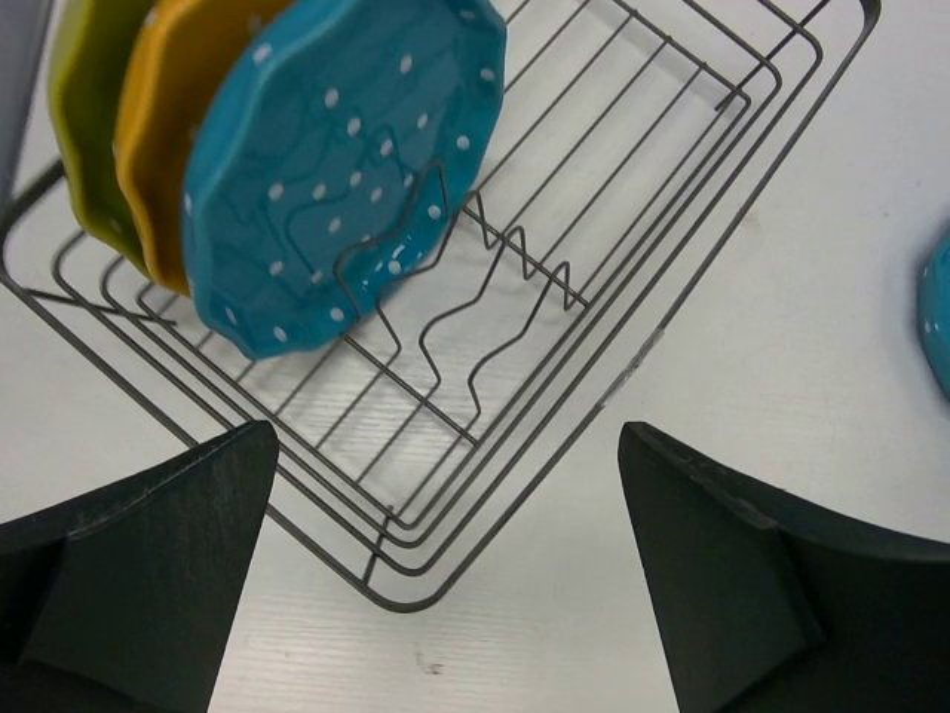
Q: What's the forward offset of the rack seen at (641, 137) from the fingertips along the tool axis?
A: Approx. 29.4 centimeters.
Q: Depth to the yellow plate seen at (189, 43), please.
A: It's about 19.3 centimeters away.
Q: Should you shift left or right to be lined up with the yellow plate seen at (189, 43)?
A: left
Q: With respect to the gripper, is the rack seen at (641, 137) located on the left or on the right?
A: Right, as far as I can tell.
